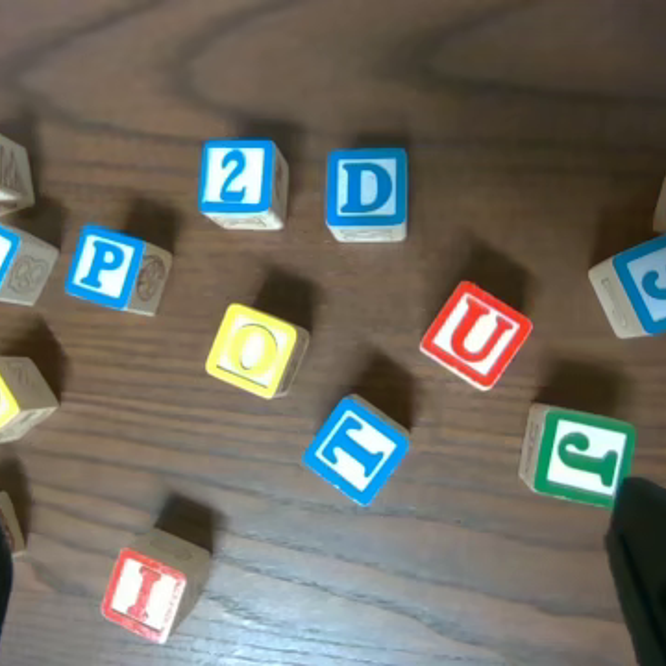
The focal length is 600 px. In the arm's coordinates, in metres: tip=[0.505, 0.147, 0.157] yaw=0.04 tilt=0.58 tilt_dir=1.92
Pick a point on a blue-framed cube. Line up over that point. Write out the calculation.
Blue-framed cube: at (357, 452)
Spot straight below the gripper: (363, 466)
Gap right in the picture ≈ -0.002 m
Gap up in the picture ≈ 0.006 m
Picture right, in the arm's axes = (cos(yaw), sin(yaw)) = (cos(0.04), sin(0.04)) = (0.999, 0.040)
Picture up, in the arm's axes = (-sin(yaw), cos(yaw)) = (-0.040, 0.999)
Move = gap right × picture right + gap up × picture up = -0.002 × (0.999, 0.040) + 0.006 × (-0.040, 0.999) = (-0.002, 0.006) m
New position = tip + move = (0.505, 0.147) + (-0.002, 0.006) = (0.503, 0.153) m
Length of the move = √((-0.002)² + 0.006²) = 0.006 m
Already lined up (within 0.02 m)? 0.006 < 0.02, so yes
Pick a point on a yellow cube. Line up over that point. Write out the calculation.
Yellow cube: at (258, 350)
Spot straight below the gripper: (363, 466)
Gap right in the picture ≈ -0.040 m
Gap up in the picture ≈ 0.044 m
Picture right, in the arm's axes = (cos(yaw), sin(yaw)) = (cos(0.04), sin(0.04)) = (0.999, 0.040)
Picture up, in the arm's axes = (-sin(yaw), cos(yaw)) = (-0.040, 0.999)
Move = gap right × picture right + gap up × picture up = -0.040 × (0.999, 0.040) + 0.044 × (-0.040, 0.999) = (-0.042, 0.042) m
New position = tip + move = (0.505, 0.147) + (-0.042, 0.042) = (0.463, 0.189) m
Length of the move = √((-0.042)² + 0.042²) = 0.059 m
Already lined up (within 0.02 m)? 0.059 ≥ 0.02, so no
